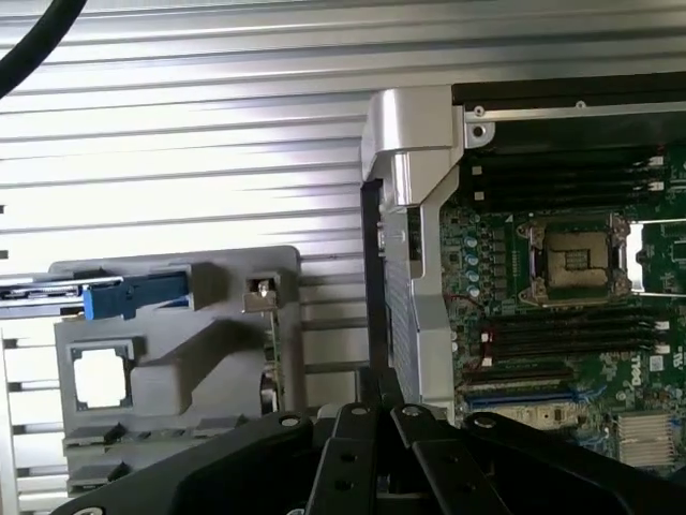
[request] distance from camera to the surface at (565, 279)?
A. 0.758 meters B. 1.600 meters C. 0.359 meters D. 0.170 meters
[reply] C
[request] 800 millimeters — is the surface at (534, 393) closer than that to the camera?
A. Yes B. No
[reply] A
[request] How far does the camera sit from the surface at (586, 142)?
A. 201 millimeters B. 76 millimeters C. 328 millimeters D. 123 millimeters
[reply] C
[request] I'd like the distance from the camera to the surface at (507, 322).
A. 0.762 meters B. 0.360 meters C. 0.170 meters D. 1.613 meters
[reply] B
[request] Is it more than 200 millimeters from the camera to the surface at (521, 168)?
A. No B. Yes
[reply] B
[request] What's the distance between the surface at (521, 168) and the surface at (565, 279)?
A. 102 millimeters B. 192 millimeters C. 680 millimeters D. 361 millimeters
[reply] A
